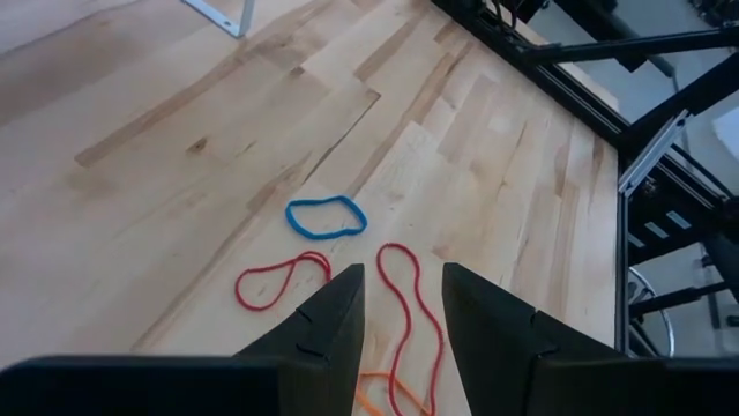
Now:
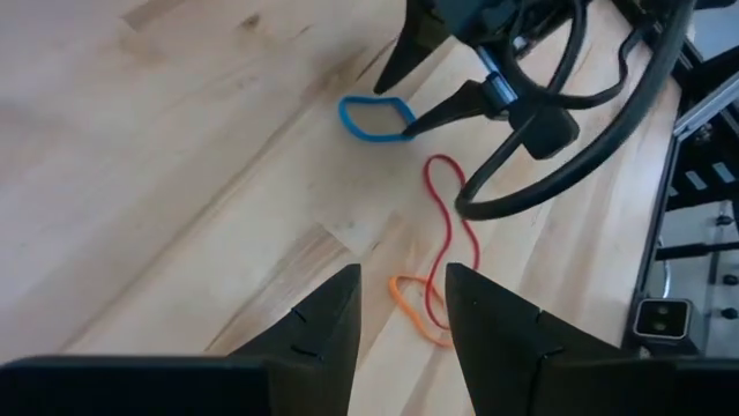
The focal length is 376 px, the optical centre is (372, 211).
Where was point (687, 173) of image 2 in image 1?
[646, 225]
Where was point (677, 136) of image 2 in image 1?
[623, 193]
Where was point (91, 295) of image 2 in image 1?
out of view
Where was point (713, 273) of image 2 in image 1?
[715, 316]
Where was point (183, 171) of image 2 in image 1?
[128, 293]
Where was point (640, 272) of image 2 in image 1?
[616, 331]
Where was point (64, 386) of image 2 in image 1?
on the gripper
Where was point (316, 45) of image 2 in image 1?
[262, 158]
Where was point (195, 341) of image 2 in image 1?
out of view
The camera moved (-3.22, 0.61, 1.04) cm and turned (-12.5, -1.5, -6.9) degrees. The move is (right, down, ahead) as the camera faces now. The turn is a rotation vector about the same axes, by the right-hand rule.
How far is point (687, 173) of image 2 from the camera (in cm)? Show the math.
In image 1: (646, 225)
Lens distortion: small
Without the rotation = (646, 225) rotated by (12.5, 1.5, 6.9) degrees = (664, 177)
Parallax in x = 664 - 687 = -23 px
Pixels from centre = 664 - 372 = 292 px
Depth = (focal length * move right - pixels from centre * move ahead) / parallax = (376 * (-3.22) - 292 * 1.04) / (-23) = (-1210.72 - 303.68) / (-23) = -1514.4 / (-23) = 65.8 cm
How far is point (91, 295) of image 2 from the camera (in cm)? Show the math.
In image 1: out of view, so can't triangulate
Depth by eye ≈ 19.6 cm
